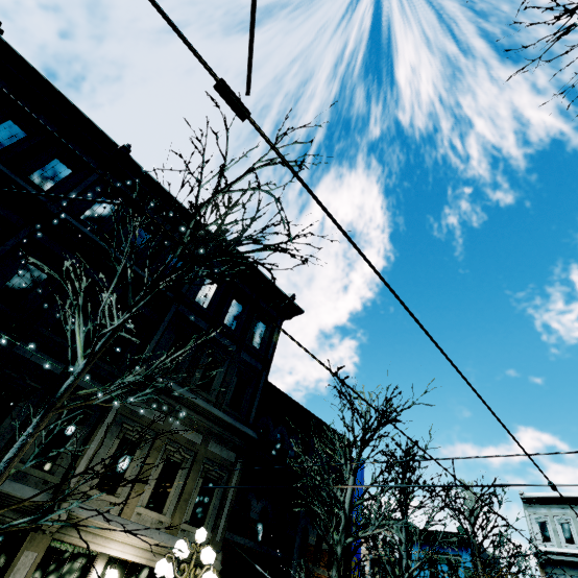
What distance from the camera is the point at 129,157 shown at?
42.9 ft

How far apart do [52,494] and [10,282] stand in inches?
226

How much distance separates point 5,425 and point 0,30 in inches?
490

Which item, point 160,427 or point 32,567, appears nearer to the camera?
point 32,567

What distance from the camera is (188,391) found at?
11920mm

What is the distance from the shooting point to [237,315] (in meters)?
15.3

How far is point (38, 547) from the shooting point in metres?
8.00

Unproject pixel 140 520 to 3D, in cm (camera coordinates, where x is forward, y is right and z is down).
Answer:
(986, -420, 653)

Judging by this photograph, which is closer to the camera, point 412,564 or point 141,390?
point 141,390

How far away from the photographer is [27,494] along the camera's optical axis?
27.0ft

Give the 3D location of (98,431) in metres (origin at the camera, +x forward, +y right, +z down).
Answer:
(9.61, -5.30, 3.95)

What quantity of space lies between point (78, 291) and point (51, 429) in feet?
12.7

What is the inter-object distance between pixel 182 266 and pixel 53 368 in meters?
5.44

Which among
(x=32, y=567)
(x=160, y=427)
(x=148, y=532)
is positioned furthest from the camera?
(x=160, y=427)

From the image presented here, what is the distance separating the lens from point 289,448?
50.2ft

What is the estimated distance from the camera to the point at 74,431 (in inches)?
378

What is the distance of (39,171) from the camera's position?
11109mm

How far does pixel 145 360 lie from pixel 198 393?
240cm

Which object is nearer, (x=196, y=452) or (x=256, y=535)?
(x=196, y=452)

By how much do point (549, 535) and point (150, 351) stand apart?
36.4 metres

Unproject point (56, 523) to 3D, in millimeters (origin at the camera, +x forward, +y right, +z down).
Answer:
(5449, -3612, 3637)

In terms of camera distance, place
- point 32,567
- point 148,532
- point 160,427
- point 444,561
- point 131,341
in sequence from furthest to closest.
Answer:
point 444,561
point 131,341
point 160,427
point 148,532
point 32,567

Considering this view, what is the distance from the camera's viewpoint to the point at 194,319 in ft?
43.6
